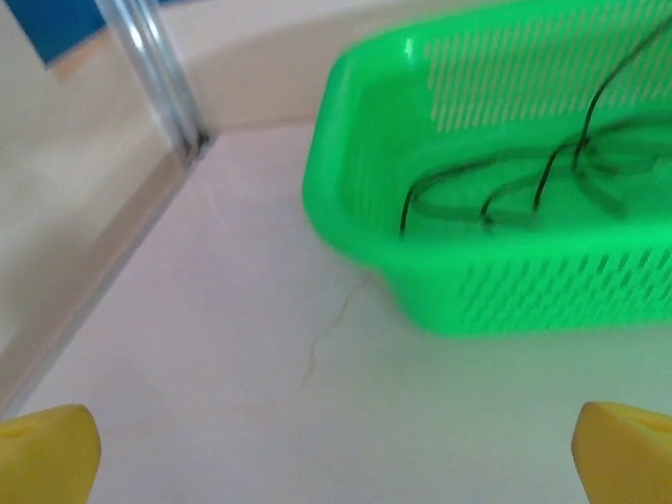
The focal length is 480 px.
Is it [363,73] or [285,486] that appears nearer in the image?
[285,486]

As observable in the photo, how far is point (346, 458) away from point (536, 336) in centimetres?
11.6

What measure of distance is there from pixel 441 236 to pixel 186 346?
0.179 metres

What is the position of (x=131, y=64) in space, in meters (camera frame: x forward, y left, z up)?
(0.492, 0.216, 0.197)

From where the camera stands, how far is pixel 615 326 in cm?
24.1

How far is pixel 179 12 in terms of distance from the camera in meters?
0.486

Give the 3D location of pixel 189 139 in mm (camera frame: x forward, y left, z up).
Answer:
(559, 174, 133)

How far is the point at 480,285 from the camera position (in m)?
0.203

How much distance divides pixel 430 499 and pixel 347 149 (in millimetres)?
178

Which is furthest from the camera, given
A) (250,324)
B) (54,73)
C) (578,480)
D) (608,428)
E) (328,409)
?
(54,73)

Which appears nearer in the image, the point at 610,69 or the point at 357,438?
the point at 357,438

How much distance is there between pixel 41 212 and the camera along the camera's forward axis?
1.281ft

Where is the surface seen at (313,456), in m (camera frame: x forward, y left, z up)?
(0.227, 0.011, -0.098)

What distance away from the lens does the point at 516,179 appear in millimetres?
342

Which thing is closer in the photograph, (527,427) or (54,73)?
(527,427)

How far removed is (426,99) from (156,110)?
31.5 cm

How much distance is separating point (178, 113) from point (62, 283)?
0.788ft

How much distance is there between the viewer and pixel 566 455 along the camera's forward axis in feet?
0.668

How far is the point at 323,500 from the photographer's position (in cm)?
21.0

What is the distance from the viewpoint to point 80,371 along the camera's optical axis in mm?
302

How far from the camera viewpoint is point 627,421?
0.264 feet

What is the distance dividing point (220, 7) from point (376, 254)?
15.99 inches

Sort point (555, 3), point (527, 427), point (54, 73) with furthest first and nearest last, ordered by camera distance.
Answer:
point (54, 73) > point (555, 3) > point (527, 427)
